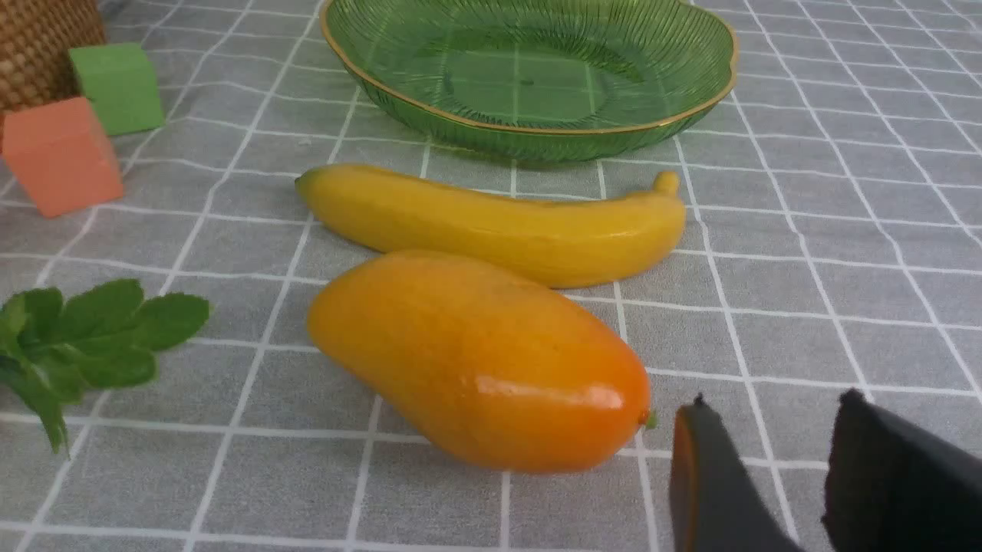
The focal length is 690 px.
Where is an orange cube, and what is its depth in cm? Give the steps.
Pixel: (59, 154)
Opposite edges: (44, 105), (74, 209)
Apparent span = sqrt((74 - 44)**2 + (209 - 105)**2) = 108 px
Actual span ~ 4.7 cm
Distance = focal length * actual span / apparent span = 690 * 4.7 / 108 = 30.0 cm
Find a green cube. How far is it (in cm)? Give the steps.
Pixel: (113, 67)
Opposite edges: (108, 44), (126, 133)
Apparent span = sqrt((126 - 108)**2 + (133 - 44)**2) = 91 px
Actual span ~ 4.5 cm
Distance = focal length * actual span / apparent span = 690 * 4.5 / 91 = 34.1 cm
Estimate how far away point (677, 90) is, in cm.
42.3
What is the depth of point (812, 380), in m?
0.277
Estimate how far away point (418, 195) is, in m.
0.300
